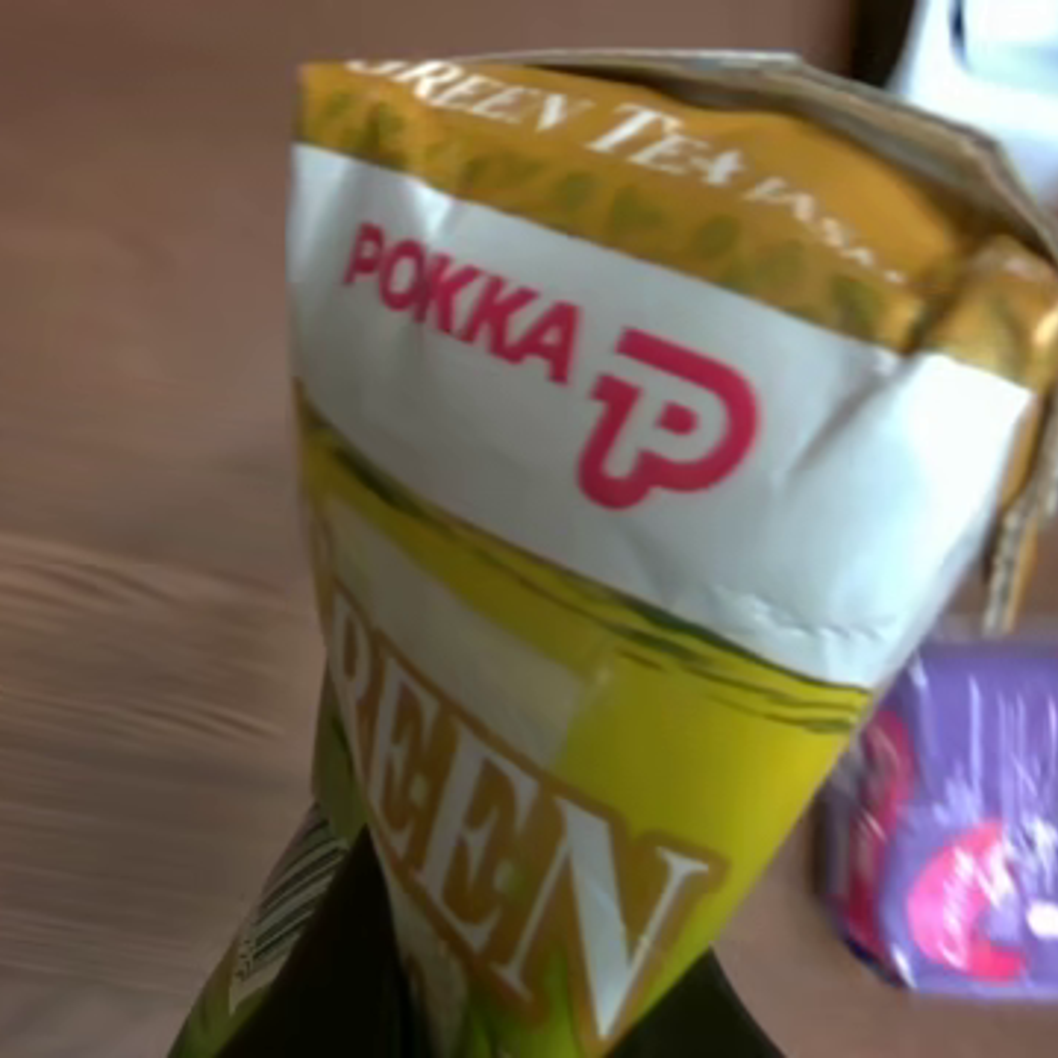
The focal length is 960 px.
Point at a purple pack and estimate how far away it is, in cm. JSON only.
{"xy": [1006, 792], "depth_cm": 33.8}
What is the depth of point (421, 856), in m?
0.06
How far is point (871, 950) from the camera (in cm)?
34.4
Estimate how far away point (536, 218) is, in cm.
5.4
